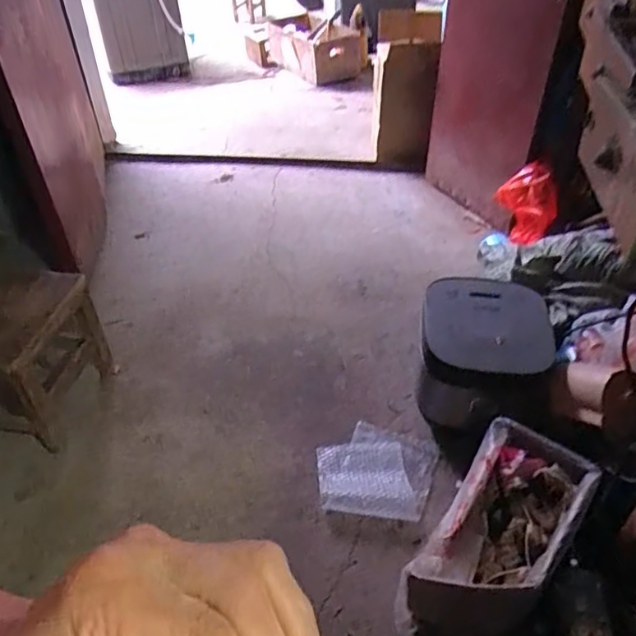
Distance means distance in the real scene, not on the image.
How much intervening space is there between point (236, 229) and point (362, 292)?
52.5 centimetres

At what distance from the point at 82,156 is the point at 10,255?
42.3cm

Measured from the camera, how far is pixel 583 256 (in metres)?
1.298

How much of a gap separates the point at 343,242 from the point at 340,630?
1158mm

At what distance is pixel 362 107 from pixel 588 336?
74.24 inches

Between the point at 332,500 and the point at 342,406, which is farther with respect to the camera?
the point at 342,406

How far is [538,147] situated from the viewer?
1609 millimetres

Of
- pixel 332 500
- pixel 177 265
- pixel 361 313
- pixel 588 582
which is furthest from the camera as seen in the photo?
pixel 177 265

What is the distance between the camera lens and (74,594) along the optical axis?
19.2 cm

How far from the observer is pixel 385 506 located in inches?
42.78

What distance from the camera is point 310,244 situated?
5.991 ft

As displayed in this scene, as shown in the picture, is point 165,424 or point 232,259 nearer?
point 165,424

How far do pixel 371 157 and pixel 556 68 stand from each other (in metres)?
0.905

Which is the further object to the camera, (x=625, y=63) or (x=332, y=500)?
(x=332, y=500)

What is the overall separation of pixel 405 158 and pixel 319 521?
4.977 ft

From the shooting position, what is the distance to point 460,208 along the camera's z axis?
1988 mm

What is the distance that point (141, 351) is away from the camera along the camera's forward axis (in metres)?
1.439

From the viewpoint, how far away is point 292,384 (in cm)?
138.5

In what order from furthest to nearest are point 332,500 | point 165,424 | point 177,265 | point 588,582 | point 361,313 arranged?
point 177,265 > point 361,313 > point 165,424 > point 332,500 > point 588,582

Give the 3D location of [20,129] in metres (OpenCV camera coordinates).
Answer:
(-0.733, -0.465, 1.411)

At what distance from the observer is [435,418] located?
1208 mm

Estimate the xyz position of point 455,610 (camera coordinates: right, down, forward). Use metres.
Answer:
(0.219, 0.465, 0.908)

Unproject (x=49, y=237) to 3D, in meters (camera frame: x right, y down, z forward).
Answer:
(-0.798, -0.241, 1.701)
